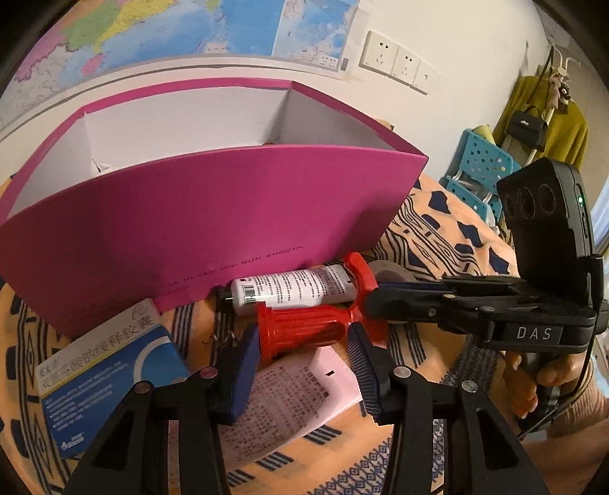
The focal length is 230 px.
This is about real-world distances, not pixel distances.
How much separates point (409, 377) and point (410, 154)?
13.8cm

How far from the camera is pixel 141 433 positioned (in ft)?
0.138

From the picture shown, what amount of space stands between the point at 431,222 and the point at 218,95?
1.096 ft

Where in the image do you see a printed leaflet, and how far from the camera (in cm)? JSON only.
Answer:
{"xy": [297, 400], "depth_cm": 10.5}

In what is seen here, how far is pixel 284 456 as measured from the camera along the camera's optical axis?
97mm

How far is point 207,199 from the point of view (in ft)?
0.301

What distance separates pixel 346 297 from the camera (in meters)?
0.171

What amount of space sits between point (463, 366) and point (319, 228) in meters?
0.165

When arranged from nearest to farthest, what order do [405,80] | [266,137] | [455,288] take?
[455,288], [266,137], [405,80]

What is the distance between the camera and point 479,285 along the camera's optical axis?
0.134 metres

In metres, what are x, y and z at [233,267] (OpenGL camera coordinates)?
(-0.044, 0.000, -0.139)

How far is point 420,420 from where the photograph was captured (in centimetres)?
5.1

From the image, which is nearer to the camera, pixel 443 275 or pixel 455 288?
pixel 455 288

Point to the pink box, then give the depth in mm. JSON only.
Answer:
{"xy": [213, 213], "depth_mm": 100}

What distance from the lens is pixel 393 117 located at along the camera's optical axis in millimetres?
448

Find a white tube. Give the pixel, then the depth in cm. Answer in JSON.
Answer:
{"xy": [289, 288], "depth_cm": 15.3}

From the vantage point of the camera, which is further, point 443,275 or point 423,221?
point 423,221

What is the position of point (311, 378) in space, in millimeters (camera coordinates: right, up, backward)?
(3, -59, -115)

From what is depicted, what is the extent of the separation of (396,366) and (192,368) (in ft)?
0.368

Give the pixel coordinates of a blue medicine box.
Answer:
(110,381)

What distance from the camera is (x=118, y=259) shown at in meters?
0.086
